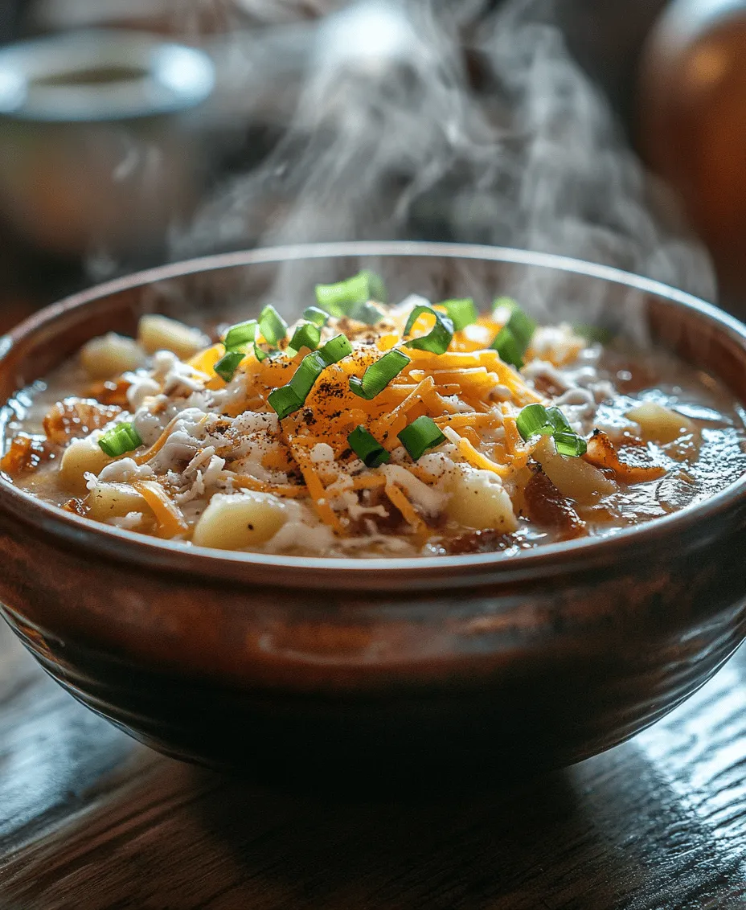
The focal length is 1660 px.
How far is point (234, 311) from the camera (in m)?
0.492
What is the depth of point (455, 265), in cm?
48.1
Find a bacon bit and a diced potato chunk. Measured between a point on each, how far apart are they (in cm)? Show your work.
Bacon bit: pixel (613, 463), depth ≈ 37.2 cm
Diced potato chunk: pixel (240, 521), depth ≈ 33.8 cm
Offset across the image ≈ 8.2 cm
Depth offset = 37.2 - 33.8 = 3.4 cm
Distance = √(offset across the image² + depth offset²) = √(8.2² + 3.4²) = 8.9 cm
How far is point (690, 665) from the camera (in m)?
0.328
